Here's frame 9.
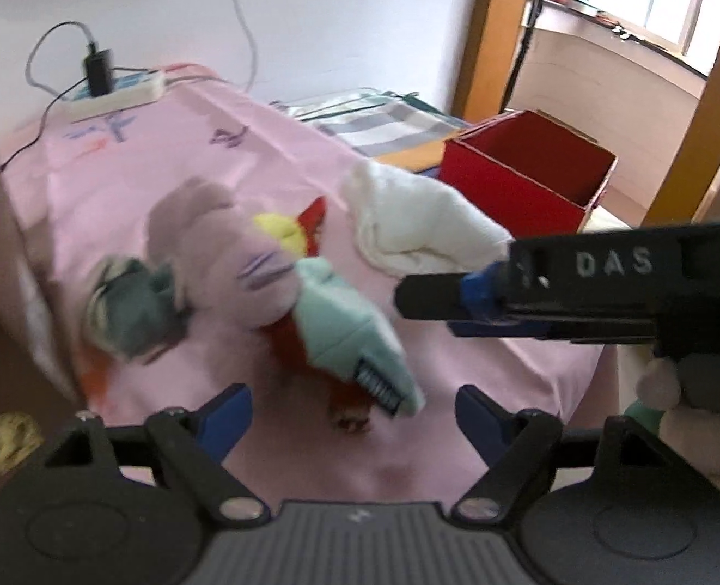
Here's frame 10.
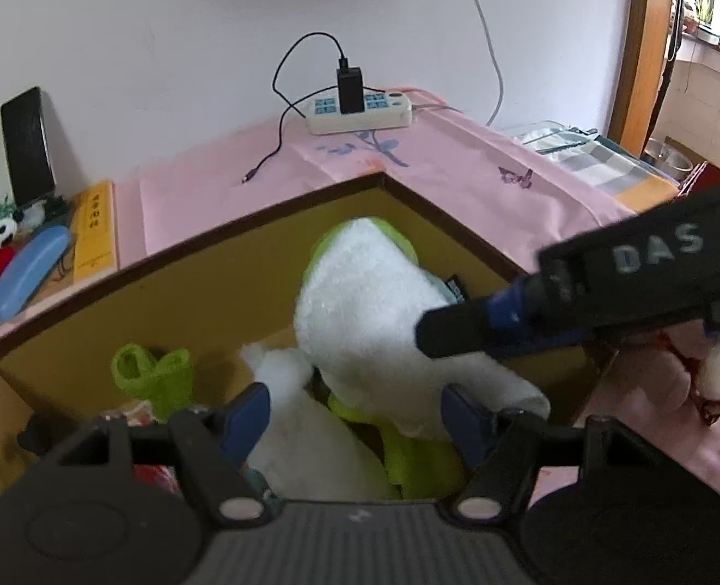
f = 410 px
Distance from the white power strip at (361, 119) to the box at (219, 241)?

42.2 centimetres

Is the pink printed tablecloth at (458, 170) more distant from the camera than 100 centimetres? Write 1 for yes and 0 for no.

0

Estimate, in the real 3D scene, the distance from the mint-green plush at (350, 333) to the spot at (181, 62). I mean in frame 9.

72.8 centimetres

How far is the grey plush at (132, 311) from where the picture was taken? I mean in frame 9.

19.8 centimetres

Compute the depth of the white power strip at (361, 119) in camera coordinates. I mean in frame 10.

58.5 centimetres

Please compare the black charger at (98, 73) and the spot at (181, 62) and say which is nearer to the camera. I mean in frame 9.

the black charger at (98, 73)

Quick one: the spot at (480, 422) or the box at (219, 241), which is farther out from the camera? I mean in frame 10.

the box at (219, 241)

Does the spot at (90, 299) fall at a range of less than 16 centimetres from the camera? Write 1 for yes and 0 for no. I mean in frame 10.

0

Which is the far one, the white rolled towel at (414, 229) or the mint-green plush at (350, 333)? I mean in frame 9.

the white rolled towel

